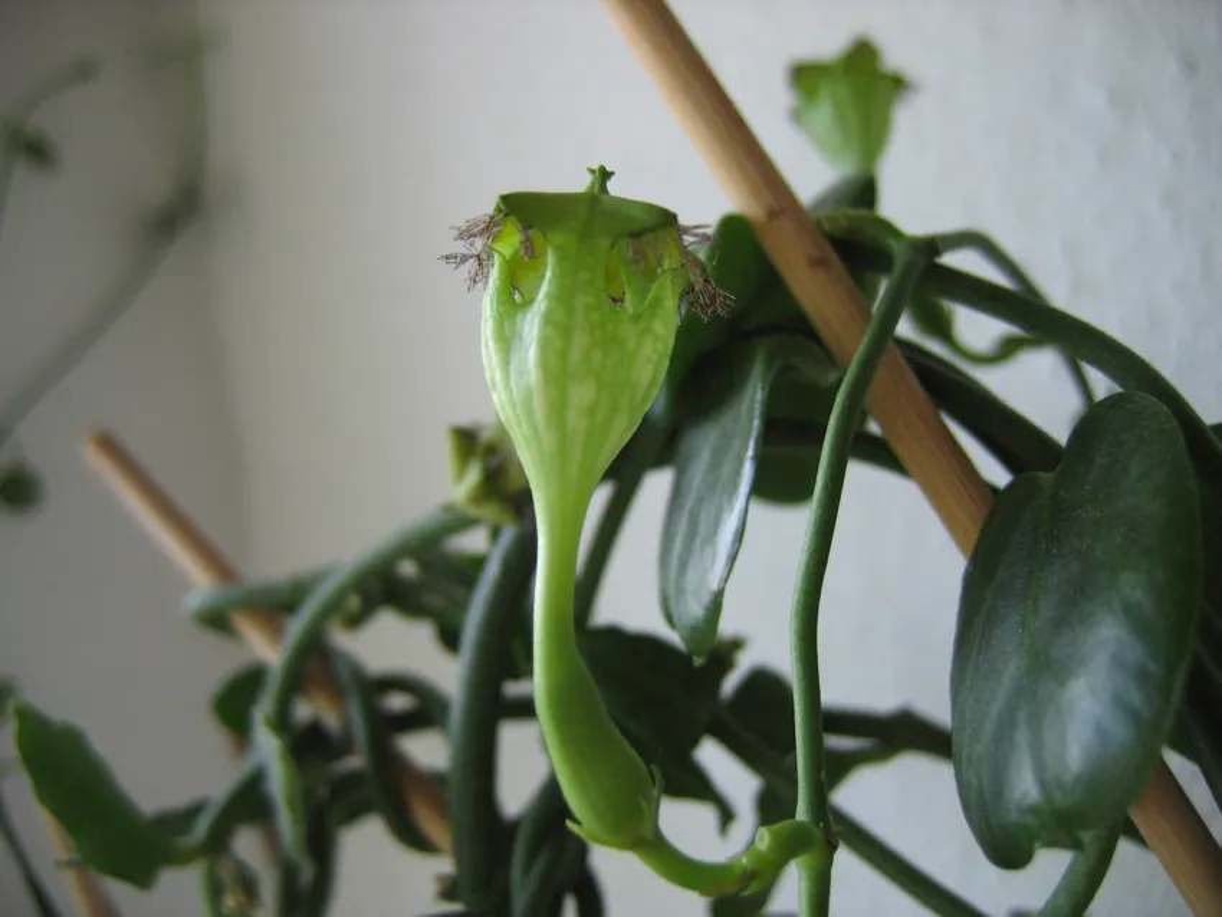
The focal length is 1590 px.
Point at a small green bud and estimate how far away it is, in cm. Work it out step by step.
Position in the image: (847, 105)
Endpoints: (843, 53), (854, 171)
Span in the image = √((854 - 843)² + (171 - 53)²) = 119 px
True span ≈ 1.6 cm
Depth = focal length × true span / span in the image = 1590 × 1.6 / 119 = 21.4 cm
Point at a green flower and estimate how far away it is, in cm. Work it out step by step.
Position in the image: (574, 426)
Endpoints: (585, 834), (591, 173)
Span in the image = √((591 - 585)² + (834 - 173)²) = 661 px
True span ≈ 6.2 cm
Depth = focal length × true span / span in the image = 1590 × 6.2 / 661 = 14.9 cm
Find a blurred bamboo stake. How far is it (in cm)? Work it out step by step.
Position in the image: (249, 621)
Endpoints: (88, 437), (450, 851)
Span in the image = √((450 - 88)² + (851 - 437)²) = 550 px
True span ≈ 8.5 cm
Depth = focal length × true span / span in the image = 1590 × 8.5 / 550 = 24.6 cm
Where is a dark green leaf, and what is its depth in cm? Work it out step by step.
Position in the image: (1077, 631)
Endpoints: (1017, 864), (1137, 394)
Span in the image = √((1137 - 1017)² + (864 - 394)²) = 485 px
True span ≈ 4.5 cm
Depth = focal length × true span / span in the image = 1590 × 4.5 / 485 = 14.8 cm
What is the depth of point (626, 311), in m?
0.15
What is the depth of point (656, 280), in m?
0.15
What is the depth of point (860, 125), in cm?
21.0
